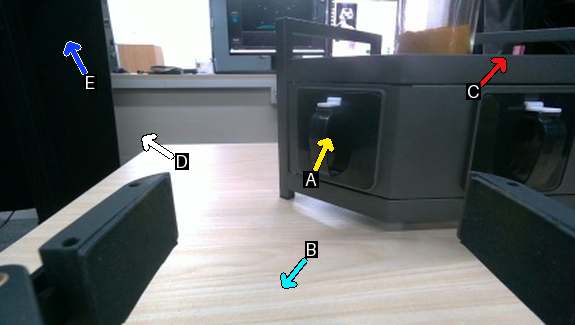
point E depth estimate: 112.8 cm
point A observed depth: 22.0 cm
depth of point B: 17.8 cm
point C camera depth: 20.3 cm
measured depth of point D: 155.5 cm
